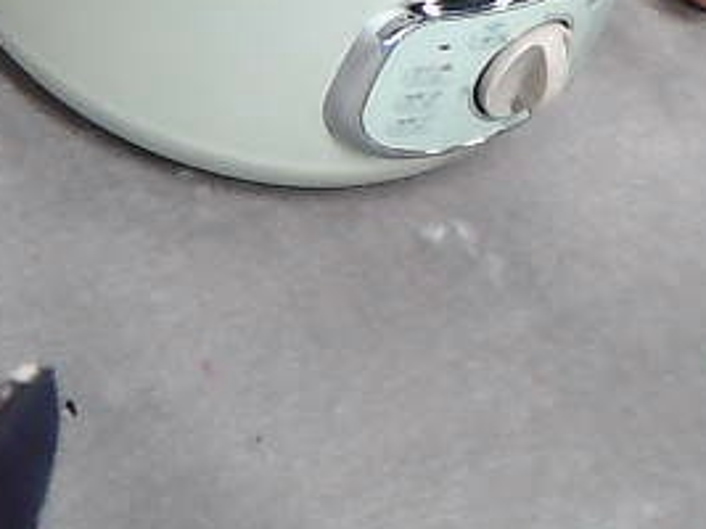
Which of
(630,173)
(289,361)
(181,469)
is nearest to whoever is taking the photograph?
(181,469)

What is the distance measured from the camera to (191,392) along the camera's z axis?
39.2 centimetres

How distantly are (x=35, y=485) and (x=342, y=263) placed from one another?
30.7 cm

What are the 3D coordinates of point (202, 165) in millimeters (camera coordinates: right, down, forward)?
(-51, -34, 415)

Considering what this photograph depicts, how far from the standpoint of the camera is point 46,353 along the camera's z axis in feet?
1.27

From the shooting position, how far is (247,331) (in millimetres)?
409

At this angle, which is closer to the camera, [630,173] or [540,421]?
[540,421]

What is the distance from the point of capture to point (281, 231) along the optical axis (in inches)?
17.08

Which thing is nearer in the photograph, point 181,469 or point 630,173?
point 181,469

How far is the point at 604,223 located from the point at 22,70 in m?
0.23

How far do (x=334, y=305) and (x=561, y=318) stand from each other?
0.288ft

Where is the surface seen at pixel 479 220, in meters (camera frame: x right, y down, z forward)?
(0.049, -0.017, 0.462)

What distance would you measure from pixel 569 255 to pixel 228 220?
13.3cm

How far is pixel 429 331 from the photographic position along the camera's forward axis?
0.43 metres

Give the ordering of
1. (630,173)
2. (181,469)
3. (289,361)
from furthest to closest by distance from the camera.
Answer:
1. (630,173)
2. (289,361)
3. (181,469)

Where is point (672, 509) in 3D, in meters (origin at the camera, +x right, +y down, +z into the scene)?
(0.111, 0.085, 0.416)

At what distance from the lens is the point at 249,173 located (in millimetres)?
415

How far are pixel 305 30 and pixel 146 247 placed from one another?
10.6cm

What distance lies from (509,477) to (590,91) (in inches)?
7.58

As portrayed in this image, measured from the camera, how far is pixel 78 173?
1.395ft

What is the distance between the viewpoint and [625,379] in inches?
17.31

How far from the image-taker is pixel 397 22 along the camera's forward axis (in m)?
0.35
